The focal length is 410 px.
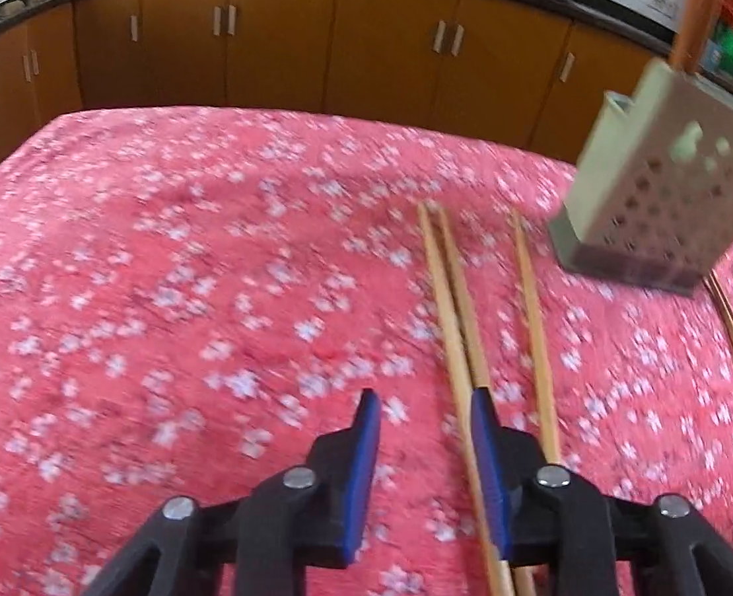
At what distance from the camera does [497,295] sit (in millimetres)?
213

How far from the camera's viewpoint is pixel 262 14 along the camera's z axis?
1099 mm

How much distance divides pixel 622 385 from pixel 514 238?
0.116m

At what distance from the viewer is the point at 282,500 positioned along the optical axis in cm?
7.2

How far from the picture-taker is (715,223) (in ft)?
0.616

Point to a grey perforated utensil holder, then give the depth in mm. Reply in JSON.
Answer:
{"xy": [670, 182], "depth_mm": 175}

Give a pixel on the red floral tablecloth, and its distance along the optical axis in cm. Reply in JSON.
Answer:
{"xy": [152, 281], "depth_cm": 19.5}

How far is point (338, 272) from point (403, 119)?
1.307 meters

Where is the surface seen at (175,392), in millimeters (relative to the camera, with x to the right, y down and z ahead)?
(-82, 39, 157)

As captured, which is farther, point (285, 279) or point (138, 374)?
point (285, 279)

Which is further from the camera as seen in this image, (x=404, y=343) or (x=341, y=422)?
(x=404, y=343)

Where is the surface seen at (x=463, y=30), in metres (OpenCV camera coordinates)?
(0.281, -0.866, 1.078)

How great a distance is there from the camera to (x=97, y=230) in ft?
0.709

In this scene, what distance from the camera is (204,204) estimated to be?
9.46 inches

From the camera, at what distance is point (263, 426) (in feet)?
0.501

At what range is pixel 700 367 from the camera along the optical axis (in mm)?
189

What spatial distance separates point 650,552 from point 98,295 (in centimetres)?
24.4

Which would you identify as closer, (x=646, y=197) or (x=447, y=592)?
(x=447, y=592)

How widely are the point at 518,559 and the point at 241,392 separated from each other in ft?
0.421
